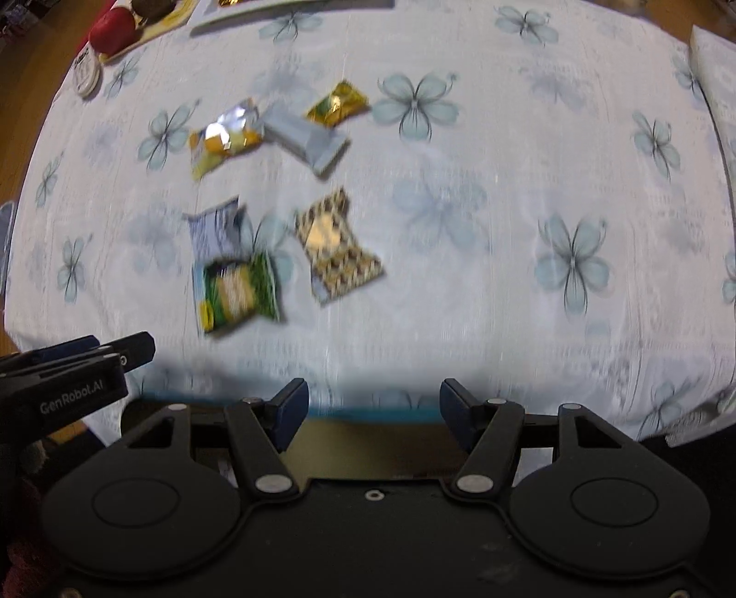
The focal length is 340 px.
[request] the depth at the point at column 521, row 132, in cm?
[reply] I'd say 24.1 centimeters.
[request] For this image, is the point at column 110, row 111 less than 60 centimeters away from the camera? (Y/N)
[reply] Y
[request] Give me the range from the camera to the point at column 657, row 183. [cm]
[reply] The camera is 22.7 centimeters from the point at column 657, row 183.
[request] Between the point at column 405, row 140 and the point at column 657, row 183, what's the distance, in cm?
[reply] Roughly 24.2 centimeters in a straight line.
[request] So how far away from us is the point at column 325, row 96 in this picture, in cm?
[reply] Approximately 25.6 centimeters.
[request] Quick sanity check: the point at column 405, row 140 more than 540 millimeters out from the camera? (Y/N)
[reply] N
